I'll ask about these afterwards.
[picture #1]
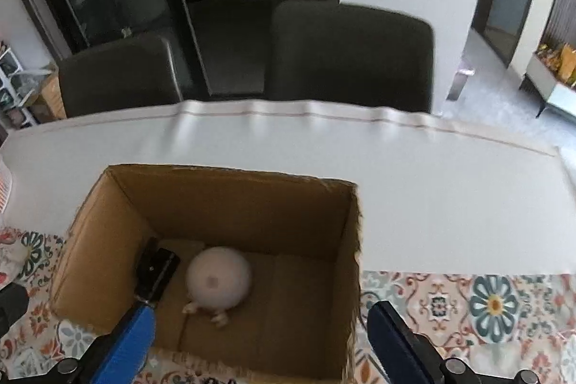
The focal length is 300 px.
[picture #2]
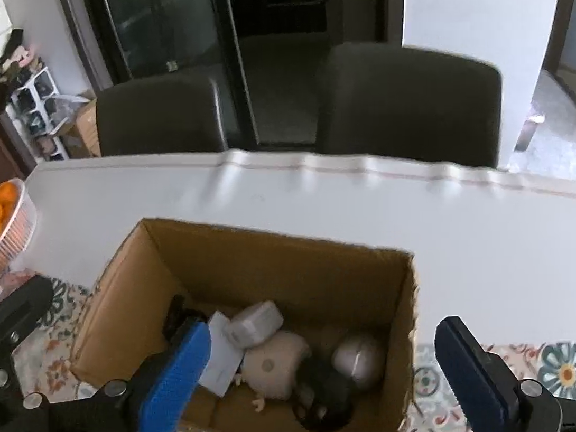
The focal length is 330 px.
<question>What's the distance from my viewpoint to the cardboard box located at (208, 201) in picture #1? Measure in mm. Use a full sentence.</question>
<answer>The cardboard box located at (208, 201) in picture #1 has a depth from the camera of 270 millimeters.</answer>
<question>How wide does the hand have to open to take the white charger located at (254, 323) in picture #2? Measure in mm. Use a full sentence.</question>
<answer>The white charger located at (254, 323) in picture #2 is roughly 37 millimeters across.</answer>
